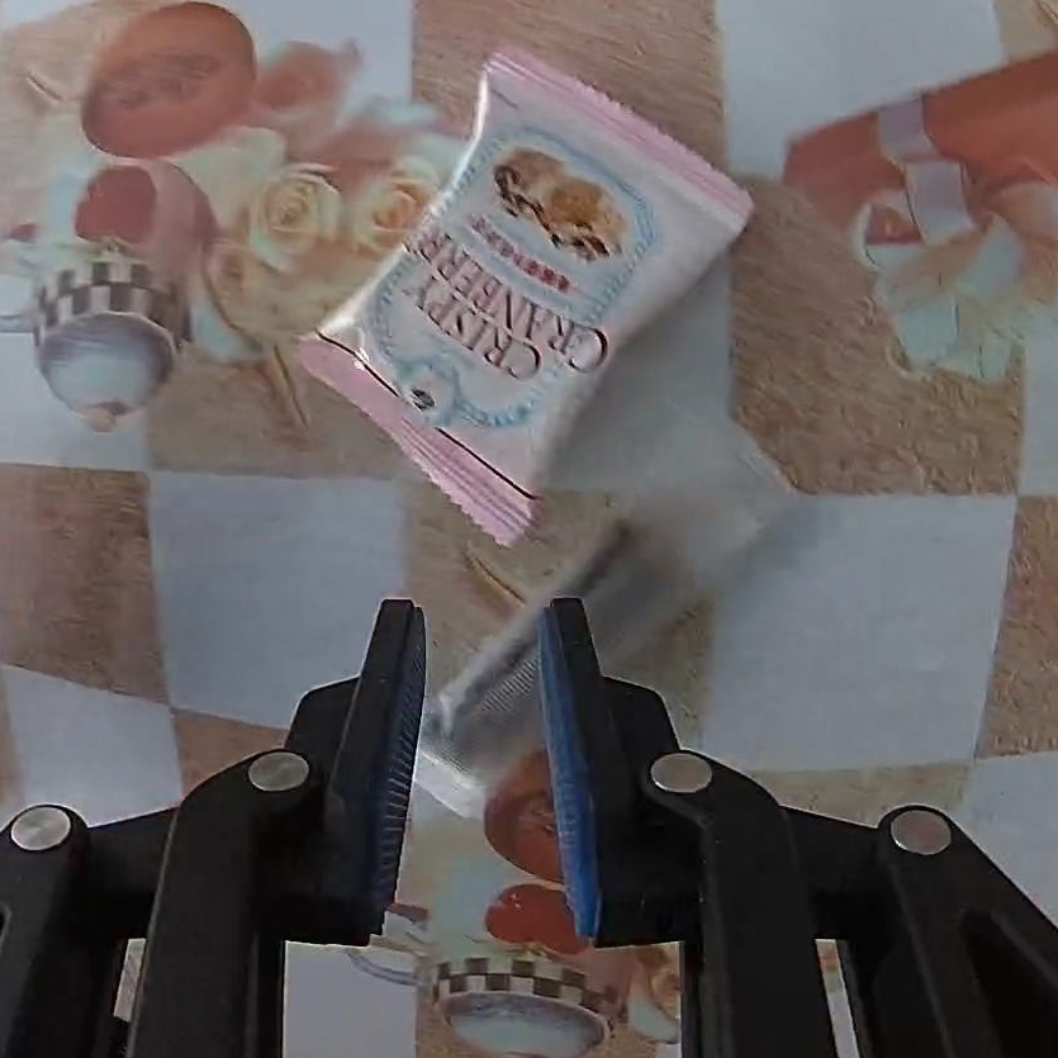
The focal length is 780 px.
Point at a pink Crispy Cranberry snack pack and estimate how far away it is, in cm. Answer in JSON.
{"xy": [574, 221], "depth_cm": 16.1}
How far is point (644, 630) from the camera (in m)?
0.178
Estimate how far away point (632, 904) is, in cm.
6.0
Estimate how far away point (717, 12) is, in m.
0.164
